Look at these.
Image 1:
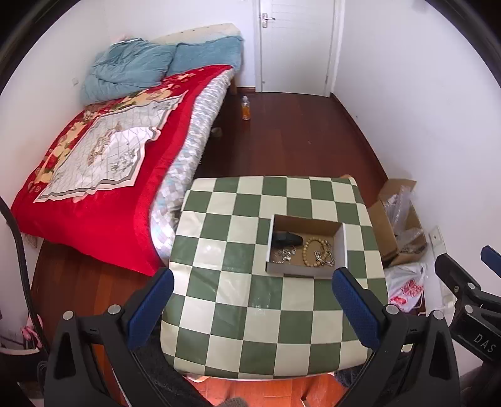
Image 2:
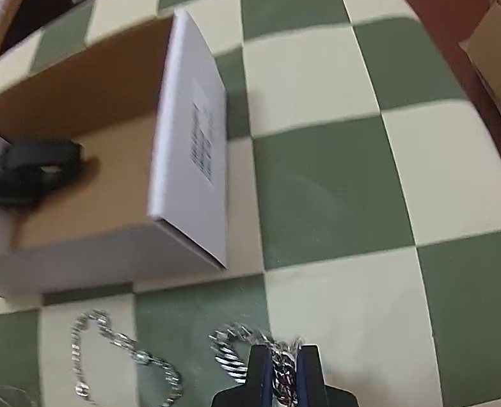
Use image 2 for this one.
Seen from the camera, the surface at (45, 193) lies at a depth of 263 millimeters.
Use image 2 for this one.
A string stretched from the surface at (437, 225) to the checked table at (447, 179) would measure 27 millimeters.
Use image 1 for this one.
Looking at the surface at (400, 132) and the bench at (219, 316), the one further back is the surface at (400, 132).
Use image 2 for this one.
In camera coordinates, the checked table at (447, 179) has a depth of 190 millimeters.
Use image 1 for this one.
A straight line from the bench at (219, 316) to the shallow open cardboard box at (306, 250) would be 273 millimeters long.
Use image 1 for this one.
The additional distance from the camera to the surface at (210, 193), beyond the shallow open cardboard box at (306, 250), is 116 millimeters.
